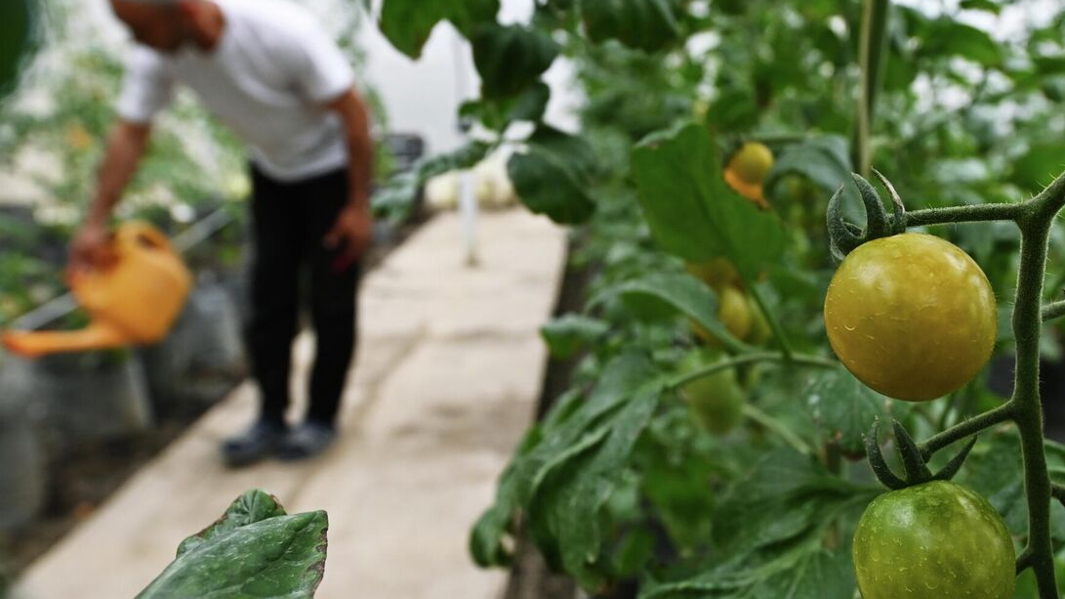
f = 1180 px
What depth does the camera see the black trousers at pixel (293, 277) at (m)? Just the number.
3.763
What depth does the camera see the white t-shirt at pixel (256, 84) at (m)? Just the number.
3.487
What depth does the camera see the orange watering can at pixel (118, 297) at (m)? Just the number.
3.546
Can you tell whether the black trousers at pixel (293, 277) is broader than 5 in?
yes
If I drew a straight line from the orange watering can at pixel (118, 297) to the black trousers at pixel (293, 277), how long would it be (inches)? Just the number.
20.1
